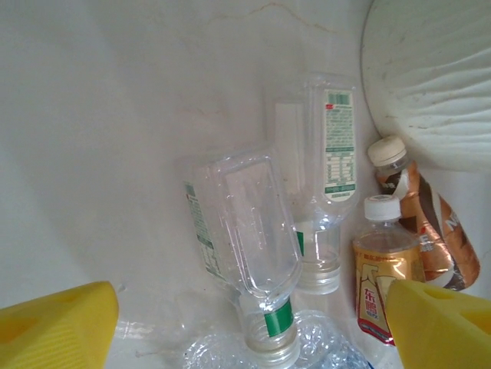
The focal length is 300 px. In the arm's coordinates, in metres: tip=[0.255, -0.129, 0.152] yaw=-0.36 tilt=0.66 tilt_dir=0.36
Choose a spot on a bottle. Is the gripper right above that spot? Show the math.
Bottle: pixel (450, 261)
Where the gripper would land: (154, 229)
Offset right in the picture ≈ 0.262 m
Offset up in the picture ≈ -0.048 m
Picture right, in the arm's axes = (cos(yaw), sin(yaw)) = (cos(-0.36), sin(-0.36)) = (0.936, -0.352)
Picture up, in the arm's axes = (-sin(yaw), cos(yaw)) = (0.352, 0.936)
Move = offset right × picture right + offset up × picture up = 0.262 × (0.936, -0.352) + (-0.048) × (0.352, 0.936) = (0.228, -0.137) m
Target = tip + move = (0.255, -0.129) + (0.228, -0.137) = (0.483, -0.266) m
Length of the move = √(0.228² + (-0.137)²) = 0.266 m
Lined up (within 0.02 m)? 0.266 ≥ 0.02, so no
